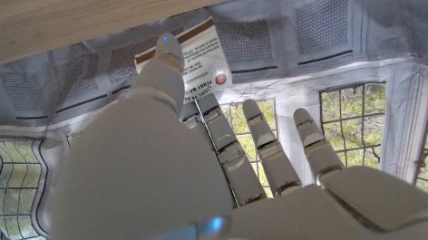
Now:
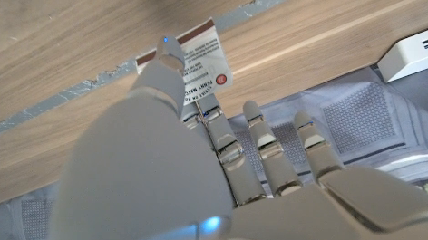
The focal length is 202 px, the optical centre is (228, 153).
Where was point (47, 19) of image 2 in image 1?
out of view
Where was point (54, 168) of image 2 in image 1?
[33, 37]
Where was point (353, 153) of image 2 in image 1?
[311, 55]
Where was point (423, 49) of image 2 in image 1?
out of view
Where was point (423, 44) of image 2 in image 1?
out of view
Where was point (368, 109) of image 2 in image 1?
[332, 14]
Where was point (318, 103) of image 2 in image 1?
[293, 2]
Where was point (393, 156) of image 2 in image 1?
[341, 61]
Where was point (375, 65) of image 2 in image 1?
out of view
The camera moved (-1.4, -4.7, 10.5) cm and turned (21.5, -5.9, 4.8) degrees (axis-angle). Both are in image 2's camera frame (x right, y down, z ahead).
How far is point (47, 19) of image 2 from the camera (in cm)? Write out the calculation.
Match in image 1: out of view, so can't triangulate
Depth by eye ≈ 16.2 cm
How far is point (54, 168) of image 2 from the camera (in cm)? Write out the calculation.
Match in image 1: (33, 37)
Lens distortion: small, but non-square pixels can throw off triangulation
Depth by eye ≈ 46.5 cm
